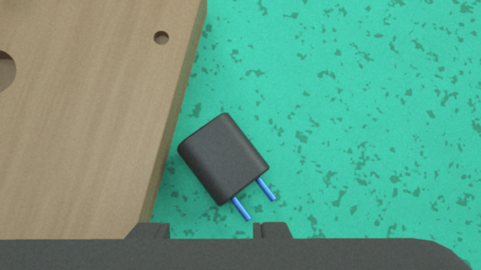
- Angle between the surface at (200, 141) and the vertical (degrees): 90°
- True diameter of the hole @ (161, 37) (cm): 0.9 centimeters
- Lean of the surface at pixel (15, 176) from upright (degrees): 90°
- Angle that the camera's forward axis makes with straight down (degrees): 14°
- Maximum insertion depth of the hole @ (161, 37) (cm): 0.6 centimeters
